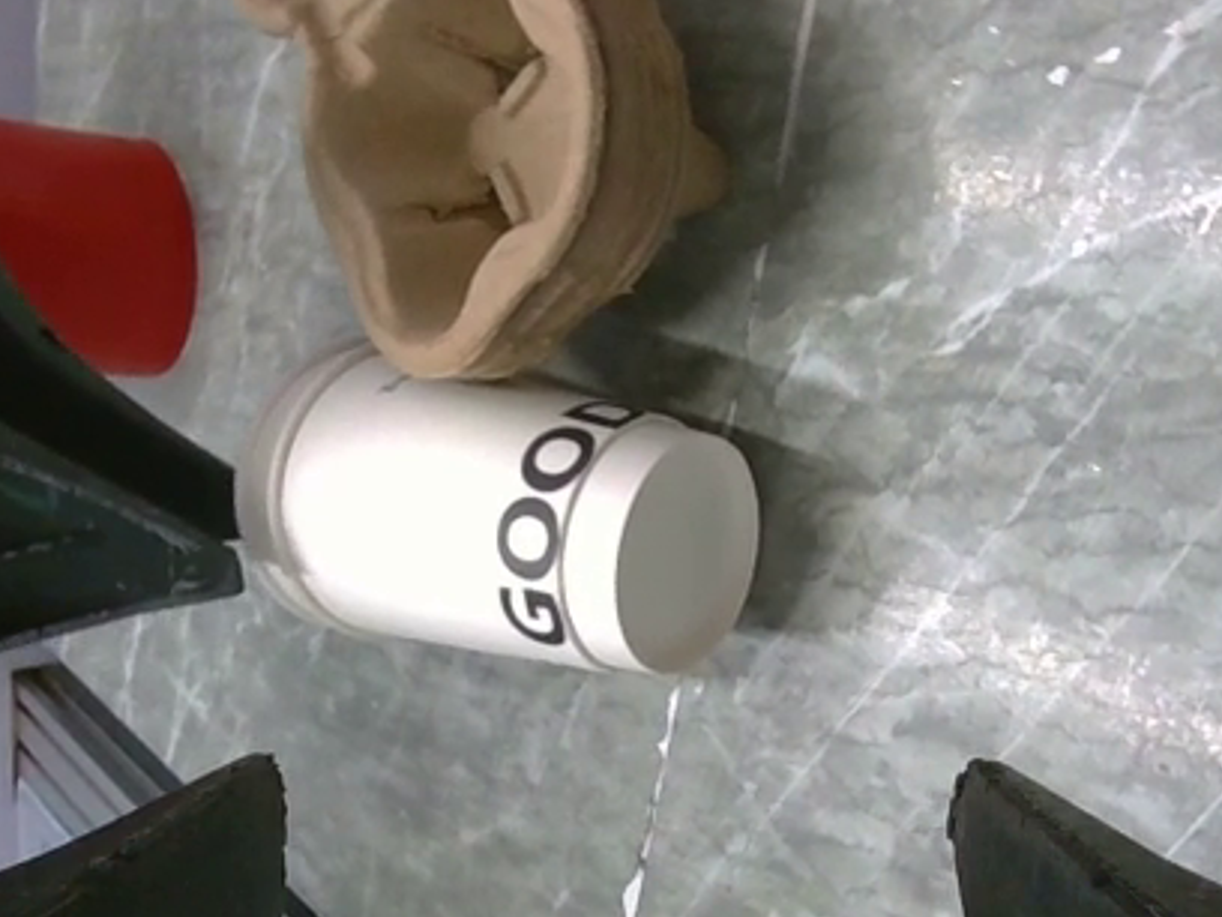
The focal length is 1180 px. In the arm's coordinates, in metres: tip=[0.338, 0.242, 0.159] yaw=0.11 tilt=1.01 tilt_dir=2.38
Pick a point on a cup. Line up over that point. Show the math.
Cup: pixel (510, 519)
Spot straight below the gripper: (1129, 642)
Gap right in the image ≈ -0.120 m
Gap up in the image ≈ 0.023 m
Image right, in the arm's axes = (cos(yaw), sin(yaw)) = (cos(0.11), sin(0.11)) = (0.994, 0.110)
Image up, in the arm's axes = (-sin(yaw), cos(yaw)) = (-0.110, 0.994)
Move = gap right × image right + gap up × image up = -0.120 × (0.994, 0.110) + 0.023 × (-0.110, 0.994) = (-0.122, 0.010) m
New position = tip + move = (0.338, 0.242) + (-0.122, 0.010) = (0.216, 0.252) m
Distance to move = √((-0.122)² + 0.010²) = 0.122 m
Lined up before the move (within 0.02 m)? 0.122 ≥ 0.02, so no
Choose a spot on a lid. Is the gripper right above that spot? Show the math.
Lid: pixel (663, 522)
Spot straight below the gripper: (1129, 642)
Gap right in the image ≈ -0.092 m
Gap up in the image ≈ 0.022 m
Image right, in the arm's axes = (cos(yaw), sin(yaw)) = (cos(0.11), sin(0.11)) = (0.994, 0.110)
Image up, in the arm's axes = (-sin(yaw), cos(yaw)) = (-0.110, 0.994)
Move = gap right × image right + gap up × image up = -0.092 × (0.994, 0.110) + 0.022 × (-0.110, 0.994) = (-0.094, 0.012) m
New position = tip + move = (0.338, 0.242) + (-0.094, 0.012) = (0.244, 0.254) m
Distance to move = √((-0.094)² + 0.012²) = 0.095 m
Lined up (within 0.02 m)? 0.095 ≥ 0.02, so no
